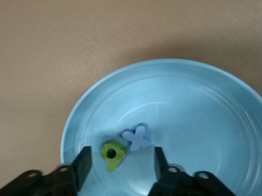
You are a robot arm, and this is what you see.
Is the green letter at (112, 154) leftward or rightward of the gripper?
left
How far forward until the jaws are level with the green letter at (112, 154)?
0.6 centimetres
